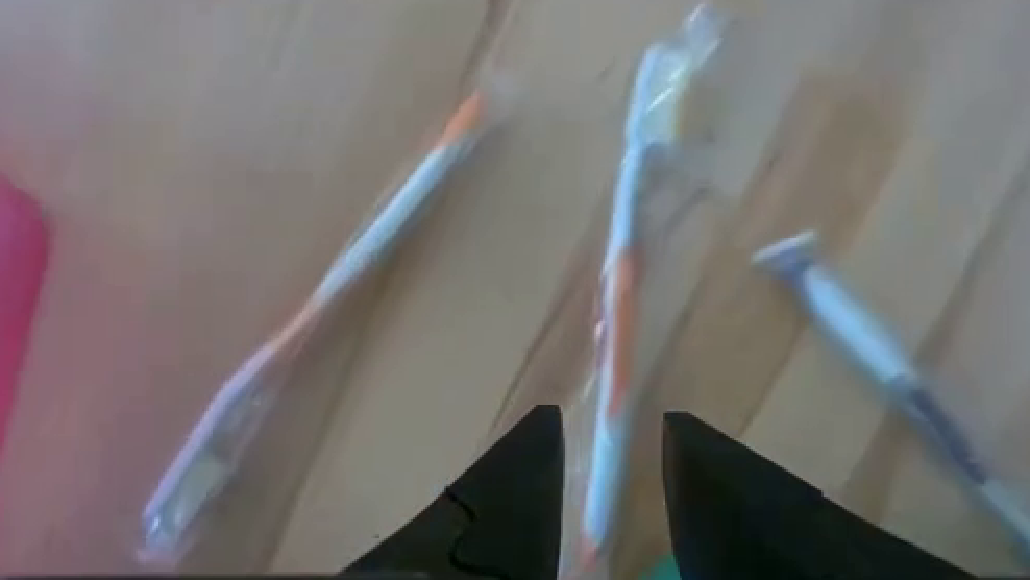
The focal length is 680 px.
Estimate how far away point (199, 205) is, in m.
0.222
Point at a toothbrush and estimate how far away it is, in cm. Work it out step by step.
Position in the image: (201, 470)
Edges: (144, 546), (474, 92)
Size in pixels = sqrt((474 - 144)^2 + (546 - 92)^2) = 561 px
Physical size: about 19.5 cm
Distance = focal length * physical size / size in pixels = 680 * 19.5 / 561 = 23.6 cm
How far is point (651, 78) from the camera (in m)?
0.221
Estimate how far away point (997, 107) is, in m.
0.229
